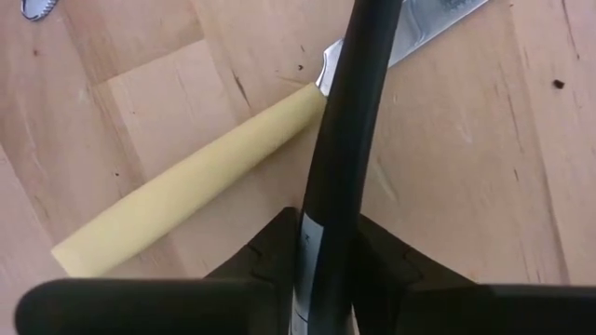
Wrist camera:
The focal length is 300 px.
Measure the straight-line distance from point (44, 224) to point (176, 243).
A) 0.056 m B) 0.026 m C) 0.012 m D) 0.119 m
A
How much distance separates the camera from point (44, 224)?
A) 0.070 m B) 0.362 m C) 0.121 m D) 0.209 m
C
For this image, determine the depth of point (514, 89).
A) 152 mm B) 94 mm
B
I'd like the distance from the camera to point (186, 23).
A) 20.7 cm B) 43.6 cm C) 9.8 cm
C
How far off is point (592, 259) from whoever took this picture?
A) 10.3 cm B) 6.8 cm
A
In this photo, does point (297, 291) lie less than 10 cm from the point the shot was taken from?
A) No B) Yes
B
